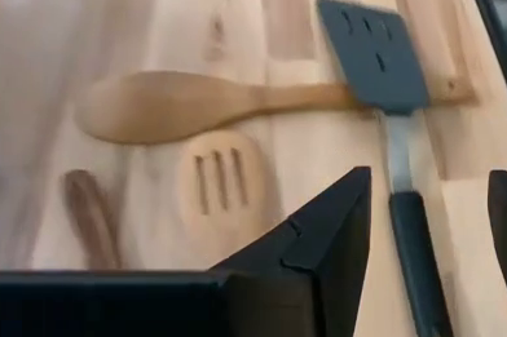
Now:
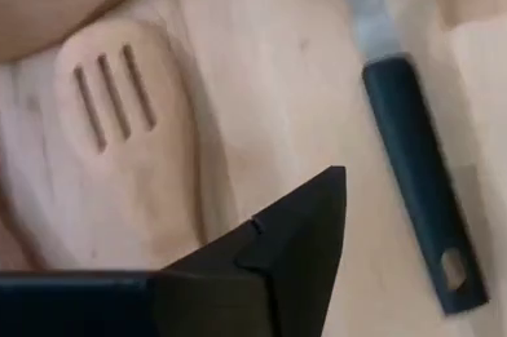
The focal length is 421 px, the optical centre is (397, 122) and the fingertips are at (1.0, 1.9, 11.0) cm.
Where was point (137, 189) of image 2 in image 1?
[226, 246]
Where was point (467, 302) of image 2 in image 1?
out of view
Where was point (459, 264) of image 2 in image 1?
out of view
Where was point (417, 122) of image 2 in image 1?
[421, 232]
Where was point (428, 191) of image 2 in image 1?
[425, 281]
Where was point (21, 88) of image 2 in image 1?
[149, 163]
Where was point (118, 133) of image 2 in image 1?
[219, 205]
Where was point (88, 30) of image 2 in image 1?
[210, 134]
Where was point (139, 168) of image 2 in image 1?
[230, 231]
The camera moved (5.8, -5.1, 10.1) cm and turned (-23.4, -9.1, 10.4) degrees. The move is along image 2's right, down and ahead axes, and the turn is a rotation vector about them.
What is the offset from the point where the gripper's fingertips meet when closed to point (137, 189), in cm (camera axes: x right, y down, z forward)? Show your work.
In image 1: (226, 246)
Lens distortion: small
Without the rotation = (226, 246) rotated by (23.4, 9.1, -10.4) degrees = (313, 90)
Shift in x = 313 − 137 = 176 px
Pixels from centre = 313 − 397 = -84 px
Depth = (focal length × move right − pixels from centre × move ahead) ÷ shift = (421 × 5.8 − (-84) × 10.1) ÷ 176 = (2441.8 − (-848.4)) ÷ 176 = 3290.2 ÷ 176 = 18.7 cm
Right of the camera ≈ -11.7 cm
Down from the camera ≈ 3.0 cm
From the fingertips = (right, down, depth) − fingertips = (-11.7, 3.0, 18.7) − (1.0, 1.9, 11.0) = (-12.7, 1.1, 7.7) cm
If I closed now, would that point be between the fingertips? no
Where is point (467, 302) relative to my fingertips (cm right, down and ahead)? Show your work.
In image 1: out of view, so can't triangulate
Depth by eye ≈ 17.7 cm
Right of the camera = (x − centre x) × depth ÷ focal length = (467 − 397) × 17.7 ÷ 421 = 2.9 cm
Down from the camera = (y − centre y) × depth ÷ focal length = (302 − 122) × 17.7 ÷ 421 = 7.6 cm
From the fingertips = (right, down, depth) − fingertips = (2.9, 7.6, 17.7) − (1.0, 1.9, 11.0) = (1.9, 5.7, 6.7) cm
If I closed now, would that point be between the fingertips? no
